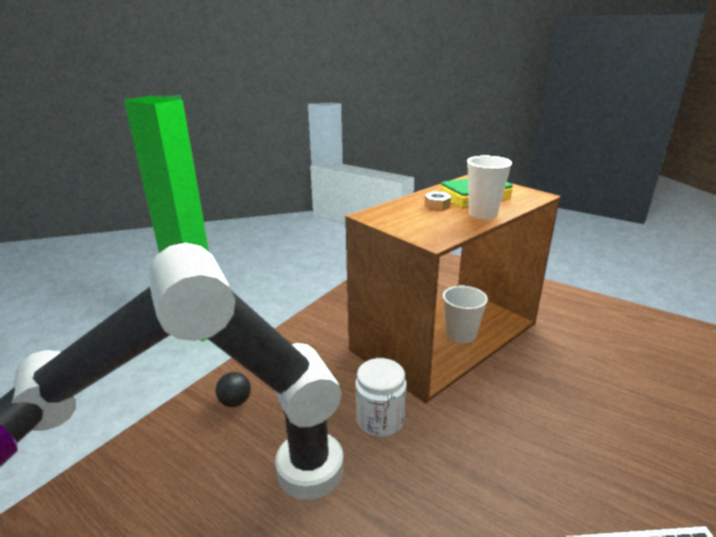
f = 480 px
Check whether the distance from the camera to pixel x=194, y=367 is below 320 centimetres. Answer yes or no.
Yes
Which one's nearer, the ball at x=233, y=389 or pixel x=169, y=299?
Comparing the ball at x=233, y=389 and pixel x=169, y=299, the smaller distance from the camera belongs to pixel x=169, y=299.
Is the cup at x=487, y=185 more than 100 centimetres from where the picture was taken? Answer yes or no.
No
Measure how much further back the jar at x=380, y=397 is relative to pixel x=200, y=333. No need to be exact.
In this image, the jar at x=380, y=397 is behind pixel x=200, y=333 by roughly 23 centimetres.
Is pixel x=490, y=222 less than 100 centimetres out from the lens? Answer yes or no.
Yes
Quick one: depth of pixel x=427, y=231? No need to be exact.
In camera coordinates, pixel x=427, y=231 has a depth of 73 centimetres.
